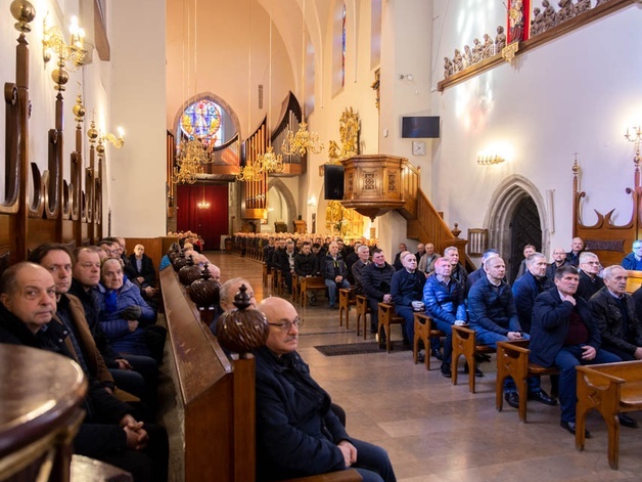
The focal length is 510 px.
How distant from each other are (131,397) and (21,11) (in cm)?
214

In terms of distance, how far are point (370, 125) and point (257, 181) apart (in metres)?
10.2

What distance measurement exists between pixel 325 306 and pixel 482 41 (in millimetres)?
6404

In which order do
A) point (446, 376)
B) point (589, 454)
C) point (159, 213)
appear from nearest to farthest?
point (589, 454) < point (446, 376) < point (159, 213)

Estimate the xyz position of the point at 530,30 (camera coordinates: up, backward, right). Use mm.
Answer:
(3807, -9371, 3778)

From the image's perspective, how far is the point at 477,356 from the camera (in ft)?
18.4

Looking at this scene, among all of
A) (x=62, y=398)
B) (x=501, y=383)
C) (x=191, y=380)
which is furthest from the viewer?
(x=501, y=383)

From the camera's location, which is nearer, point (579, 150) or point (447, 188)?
point (579, 150)

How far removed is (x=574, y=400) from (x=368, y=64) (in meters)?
13.1

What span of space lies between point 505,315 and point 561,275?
1.09 m

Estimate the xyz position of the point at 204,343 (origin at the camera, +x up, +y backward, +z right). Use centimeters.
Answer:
(-41, -205, -46)

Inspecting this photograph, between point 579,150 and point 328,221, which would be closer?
point 579,150

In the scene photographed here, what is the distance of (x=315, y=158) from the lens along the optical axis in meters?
20.7

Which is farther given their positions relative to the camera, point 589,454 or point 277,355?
point 589,454

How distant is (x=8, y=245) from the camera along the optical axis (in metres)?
2.68

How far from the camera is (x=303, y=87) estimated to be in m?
22.1

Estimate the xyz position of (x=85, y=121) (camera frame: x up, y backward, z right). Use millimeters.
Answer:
(1607, -6917, -3169)

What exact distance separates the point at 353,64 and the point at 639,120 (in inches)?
415

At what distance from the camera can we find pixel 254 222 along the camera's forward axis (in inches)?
1023

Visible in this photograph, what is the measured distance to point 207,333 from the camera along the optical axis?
2204mm

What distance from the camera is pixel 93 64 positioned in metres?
7.47

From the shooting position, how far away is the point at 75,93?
20.2ft

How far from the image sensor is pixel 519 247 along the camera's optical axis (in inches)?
418
